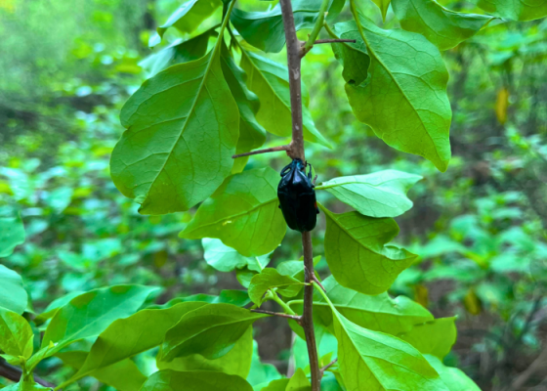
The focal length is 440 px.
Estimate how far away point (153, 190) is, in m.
0.14
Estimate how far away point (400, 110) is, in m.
0.14
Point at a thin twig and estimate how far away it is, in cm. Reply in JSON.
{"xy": [263, 151], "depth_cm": 14.5}
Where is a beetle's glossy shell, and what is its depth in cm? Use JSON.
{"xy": [297, 197], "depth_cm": 15.6}
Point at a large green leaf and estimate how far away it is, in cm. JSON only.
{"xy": [177, 137], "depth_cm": 14.2}
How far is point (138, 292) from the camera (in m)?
0.19
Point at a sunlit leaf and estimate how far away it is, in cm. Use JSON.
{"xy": [402, 92], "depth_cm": 14.4}
